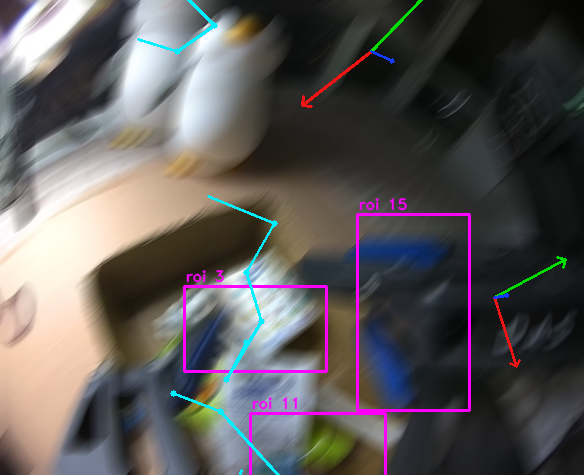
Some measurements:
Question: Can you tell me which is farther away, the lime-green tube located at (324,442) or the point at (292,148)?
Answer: Farther: the point at (292,148)

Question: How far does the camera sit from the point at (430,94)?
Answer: Looks like 97.5 cm.

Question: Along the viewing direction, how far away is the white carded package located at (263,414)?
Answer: Estimated at 10.8 cm.

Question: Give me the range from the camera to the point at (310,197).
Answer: 32.7 cm.

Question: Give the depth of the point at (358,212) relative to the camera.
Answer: Somewhere near 34.2 cm.

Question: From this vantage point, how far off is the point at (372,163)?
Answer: The depth is 48.0 cm.

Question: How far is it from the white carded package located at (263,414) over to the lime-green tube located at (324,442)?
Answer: ~5.5 cm

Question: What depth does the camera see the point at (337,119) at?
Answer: Approximately 57.3 cm.

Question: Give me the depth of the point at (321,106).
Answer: 59.2 cm.

